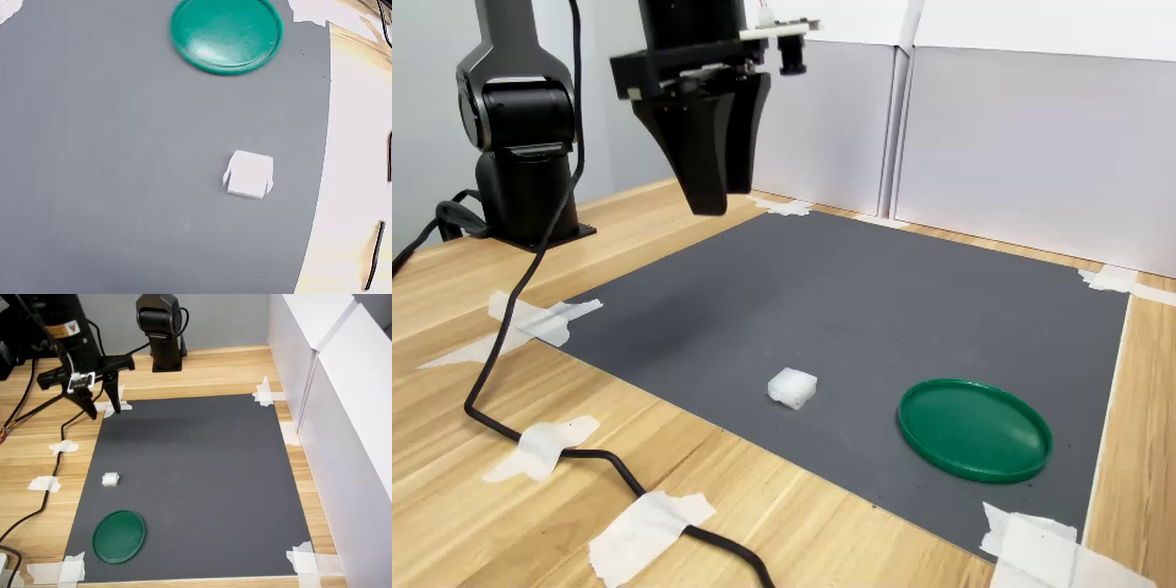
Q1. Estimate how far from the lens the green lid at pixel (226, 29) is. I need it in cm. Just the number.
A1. 20.7

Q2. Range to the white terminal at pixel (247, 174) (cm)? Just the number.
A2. 18.2

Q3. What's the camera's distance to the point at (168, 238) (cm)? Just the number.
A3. 18.6

